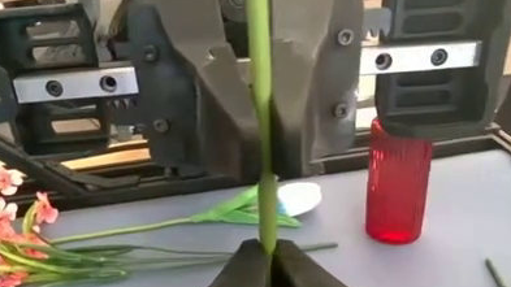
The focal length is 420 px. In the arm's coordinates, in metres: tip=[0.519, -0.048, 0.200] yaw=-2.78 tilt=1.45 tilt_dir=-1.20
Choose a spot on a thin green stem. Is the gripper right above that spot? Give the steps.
Thin green stem: pixel (259, 83)
Going straight down, the gripper lands at: (272, 262)
Gap right in the picture ≈ 0.002 m
Gap up in the picture ≈ 0.007 m
Picture right, in the arm's axes = (cos(yaw), sin(yaw)) = (cos(-2.78), sin(-2.78)) = (-0.935, -0.354)
Picture up, in the arm's axes = (-sin(yaw), cos(yaw)) = (0.354, -0.935)
Move = gap right × picture right + gap up × picture up = 0.002 × (-0.935, -0.354) + 0.007 × (0.354, -0.935) = (0.001, -0.007) m
New position = tip + move = (0.519, -0.048) + (0.001, -0.007) = (0.520, -0.055) m
Length of the move = √(0.001² + (-0.007)²) = 0.007 m
Lined up (within 0.02 m)? 0.007 < 0.02, so yes
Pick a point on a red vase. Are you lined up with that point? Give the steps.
Red vase: pixel (399, 179)
Going straight down, the gripper lands at: (272, 262)
Gap right in the picture ≈ 0.119 m
Gap up in the picture ≈ 0.230 m
Picture right, in the arm's axes = (cos(yaw), sin(yaw)) = (cos(-2.78), sin(-2.78)) = (-0.935, -0.354)
Picture up, in the arm's axes = (-sin(yaw), cos(yaw)) = (0.354, -0.935)
Move = gap right × picture right + gap up × picture up = 0.119 × (-0.935, -0.354) + 0.230 × (0.354, -0.935) = (-0.030, -0.257) m
New position = tip + move = (0.519, -0.048) + (-0.030, -0.257) = (0.489, -0.305) m
Length of the move = √((-0.030)² + (-0.257)²) = 0.259 m
Lined up (within 0.02 m)? 0.259 ≥ 0.02, so no
